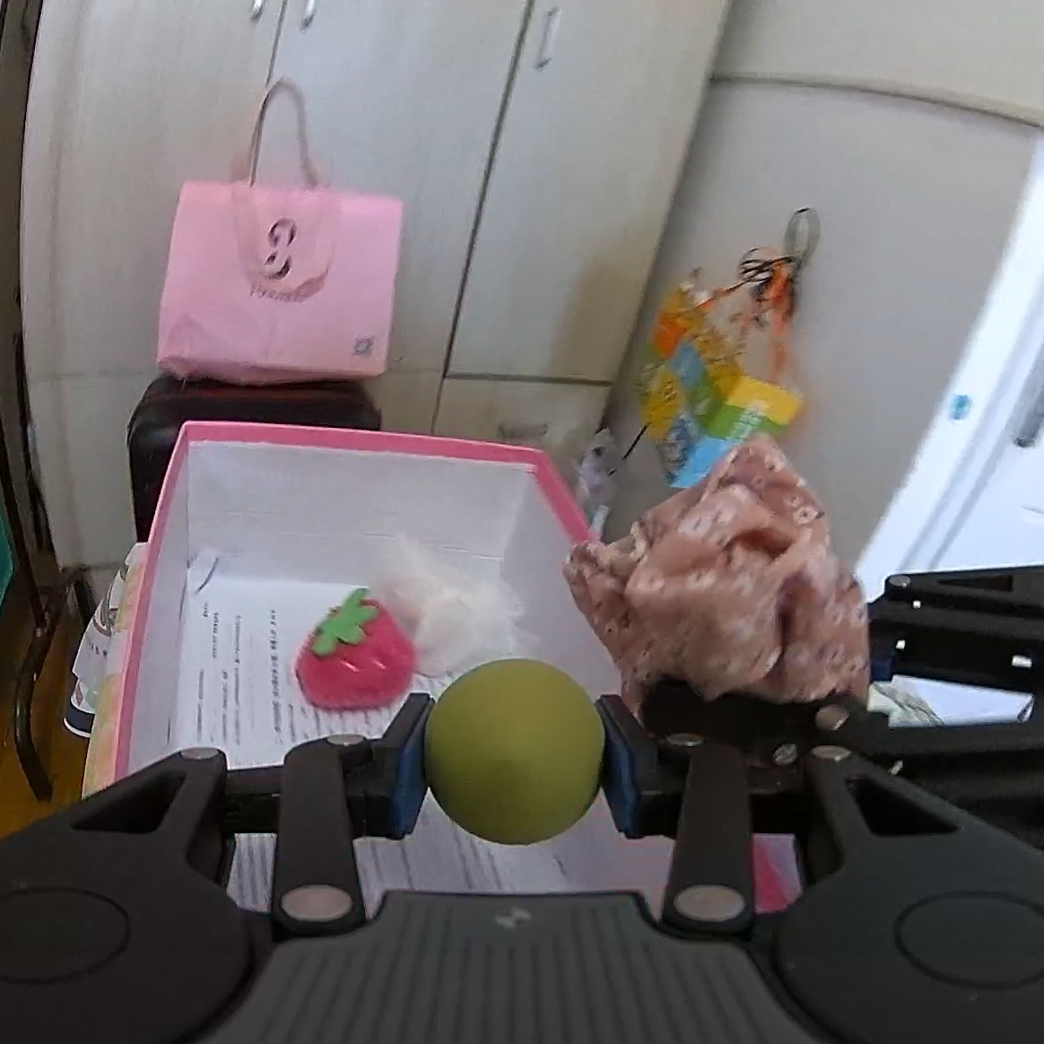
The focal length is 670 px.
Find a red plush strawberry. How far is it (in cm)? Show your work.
Location: (358, 662)
Endpoints: (310, 700), (399, 626)
Size in pixels = √((399 − 310)² + (700 − 626)²) = 116 px
True size ≈ 5.9 cm
Depth = focal length × true size / size in pixels = 670 × 5.9 / 116 = 34.1 cm
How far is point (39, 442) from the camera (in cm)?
87.6
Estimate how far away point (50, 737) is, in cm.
87.9
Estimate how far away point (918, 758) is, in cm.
11.0
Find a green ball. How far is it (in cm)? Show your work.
Location: (512, 735)
Endpoints: (425, 752), (602, 752)
Size in pixels = 602 − 425 = 177 px
True size ≈ 3.3 cm
Depth = focal length × true size / size in pixels = 670 × 3.3 / 177 = 12.5 cm
